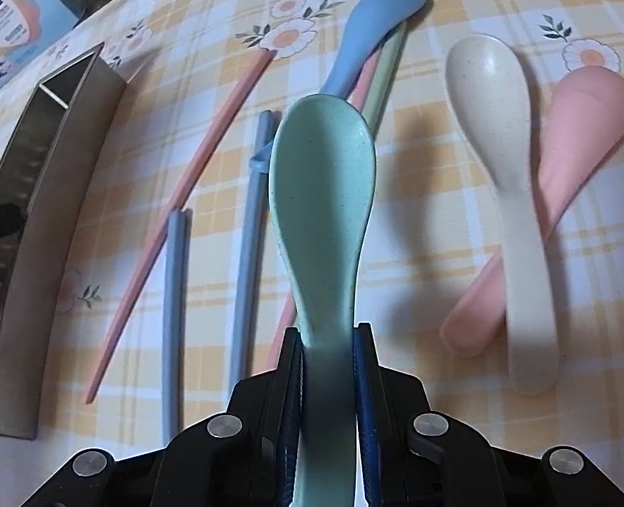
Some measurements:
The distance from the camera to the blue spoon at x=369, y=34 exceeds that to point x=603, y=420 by 8.8 centimetres.
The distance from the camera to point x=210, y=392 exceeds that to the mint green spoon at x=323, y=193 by 4.1 centimetres.
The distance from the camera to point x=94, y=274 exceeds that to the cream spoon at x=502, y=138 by 7.9 centimetres.
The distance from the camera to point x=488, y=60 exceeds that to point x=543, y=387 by 3.8 centimetres.
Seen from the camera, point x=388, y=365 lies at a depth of 15.4 centimetres.
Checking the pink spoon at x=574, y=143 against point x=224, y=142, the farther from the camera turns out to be point x=224, y=142.
